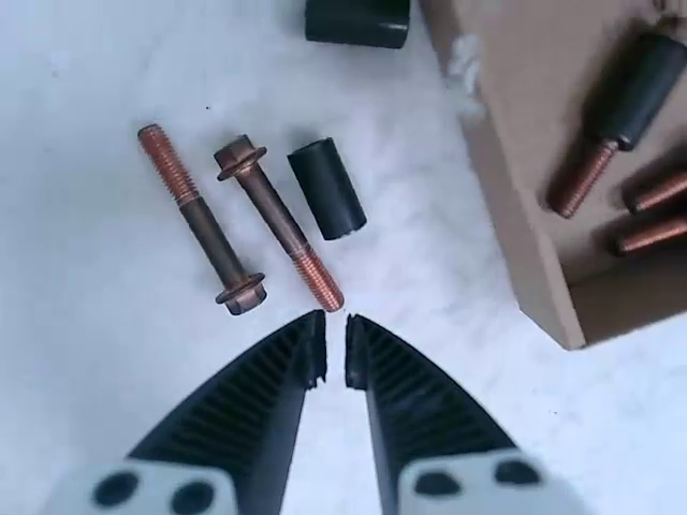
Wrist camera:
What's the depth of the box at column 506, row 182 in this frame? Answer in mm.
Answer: 158
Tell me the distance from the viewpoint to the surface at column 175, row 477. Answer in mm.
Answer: 72
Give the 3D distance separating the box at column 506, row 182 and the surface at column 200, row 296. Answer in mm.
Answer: 122
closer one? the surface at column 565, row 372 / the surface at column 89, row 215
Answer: surface at column 89, row 215
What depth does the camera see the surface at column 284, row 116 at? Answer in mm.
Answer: 178
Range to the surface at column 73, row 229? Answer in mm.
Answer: 181
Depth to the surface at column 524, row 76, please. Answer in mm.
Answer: 179
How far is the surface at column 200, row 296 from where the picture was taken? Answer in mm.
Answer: 192
